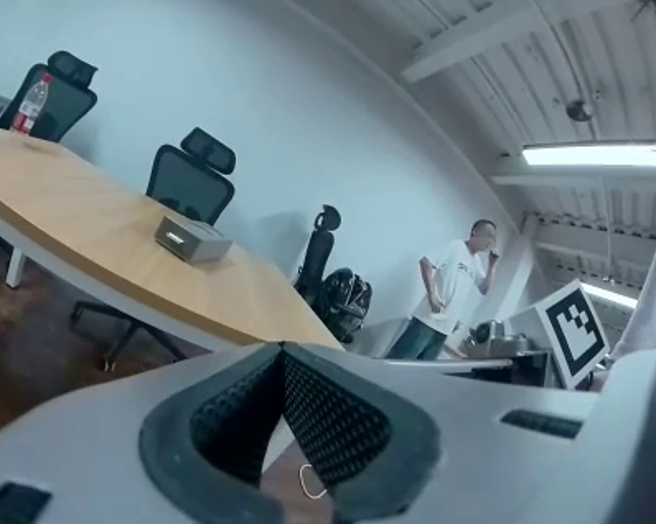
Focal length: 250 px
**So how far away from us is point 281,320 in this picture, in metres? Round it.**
~0.56 metres.

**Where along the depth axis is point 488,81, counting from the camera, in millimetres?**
~1827 millimetres.

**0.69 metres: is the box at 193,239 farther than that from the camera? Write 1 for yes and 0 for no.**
0

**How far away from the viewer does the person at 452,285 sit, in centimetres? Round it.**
~199 centimetres.

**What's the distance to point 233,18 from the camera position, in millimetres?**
~1297 millimetres.

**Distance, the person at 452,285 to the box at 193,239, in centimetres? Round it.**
~199 centimetres.

